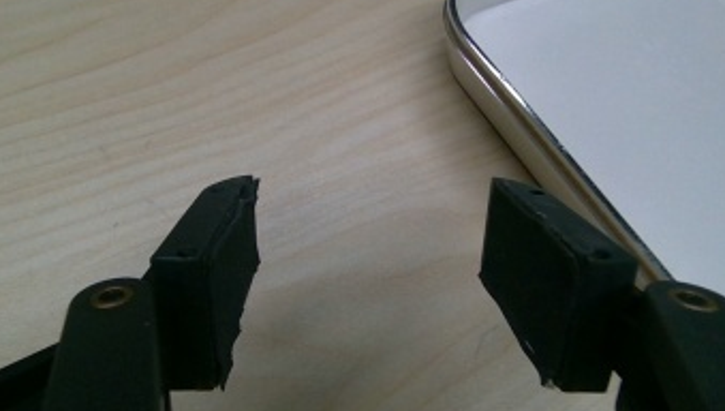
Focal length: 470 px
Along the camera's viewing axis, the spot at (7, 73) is 5.7 inches out.
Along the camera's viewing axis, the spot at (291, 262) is 5.1 inches out.
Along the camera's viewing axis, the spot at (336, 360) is 4.7 inches out.
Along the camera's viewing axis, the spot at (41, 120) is 5.5 inches out.
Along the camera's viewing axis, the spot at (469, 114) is 6.3 inches out.
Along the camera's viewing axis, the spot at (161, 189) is 5.3 inches out.
